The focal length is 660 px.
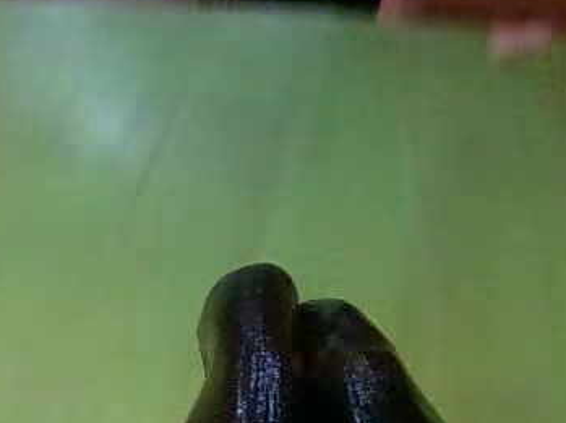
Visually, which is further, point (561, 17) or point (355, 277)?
point (561, 17)

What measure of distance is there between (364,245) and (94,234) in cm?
10.7

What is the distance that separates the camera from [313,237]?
10.53 inches

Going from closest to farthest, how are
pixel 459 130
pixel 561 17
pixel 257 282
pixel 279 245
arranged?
pixel 257 282
pixel 279 245
pixel 459 130
pixel 561 17

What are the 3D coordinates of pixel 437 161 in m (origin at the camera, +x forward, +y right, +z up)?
(0.313, 0.070, 0.022)

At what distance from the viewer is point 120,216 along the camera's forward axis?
0.882 ft

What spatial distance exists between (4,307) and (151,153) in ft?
0.342

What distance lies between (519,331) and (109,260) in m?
0.154

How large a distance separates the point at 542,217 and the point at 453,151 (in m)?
0.053

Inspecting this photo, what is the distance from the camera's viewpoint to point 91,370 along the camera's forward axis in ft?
0.689

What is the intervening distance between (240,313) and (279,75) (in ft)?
0.963

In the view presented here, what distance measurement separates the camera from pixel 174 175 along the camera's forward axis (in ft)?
0.957

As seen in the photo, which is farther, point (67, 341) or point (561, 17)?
point (561, 17)

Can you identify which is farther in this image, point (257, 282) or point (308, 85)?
point (308, 85)

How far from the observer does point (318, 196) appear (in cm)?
28.6

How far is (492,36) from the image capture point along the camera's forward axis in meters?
0.410

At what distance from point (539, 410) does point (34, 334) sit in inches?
6.69

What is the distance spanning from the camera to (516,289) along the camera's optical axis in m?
0.255

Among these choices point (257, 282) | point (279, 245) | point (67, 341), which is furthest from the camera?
point (279, 245)

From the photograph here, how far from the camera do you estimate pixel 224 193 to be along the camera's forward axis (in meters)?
0.284

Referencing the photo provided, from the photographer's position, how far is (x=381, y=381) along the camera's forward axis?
2.74 inches

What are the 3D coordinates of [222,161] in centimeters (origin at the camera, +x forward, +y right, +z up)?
(30.2, -2.8, 2.2)

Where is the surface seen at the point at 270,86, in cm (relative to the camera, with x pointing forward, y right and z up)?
(35.3, -0.7, 6.5)
